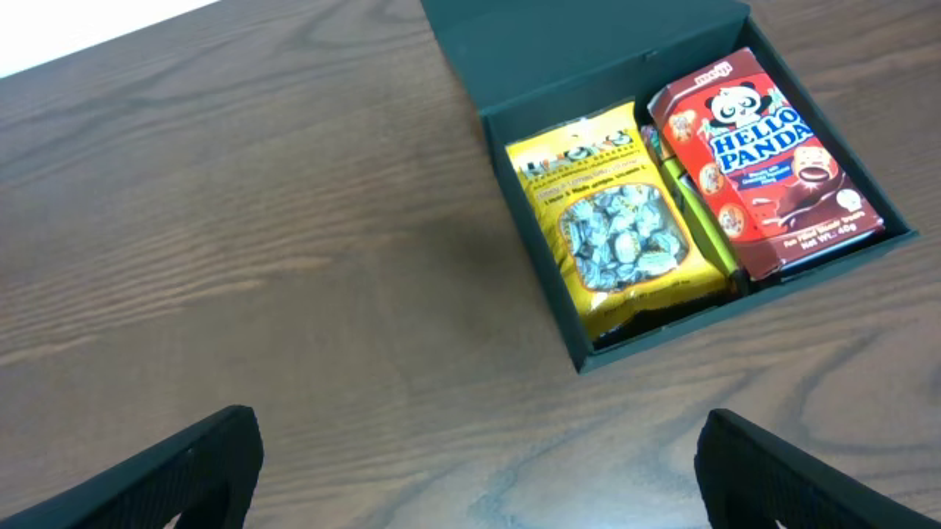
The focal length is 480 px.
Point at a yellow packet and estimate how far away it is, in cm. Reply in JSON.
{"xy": [635, 269], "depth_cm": 32.8}
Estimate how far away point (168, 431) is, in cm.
37.7
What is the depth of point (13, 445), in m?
0.394
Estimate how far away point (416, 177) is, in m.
0.416
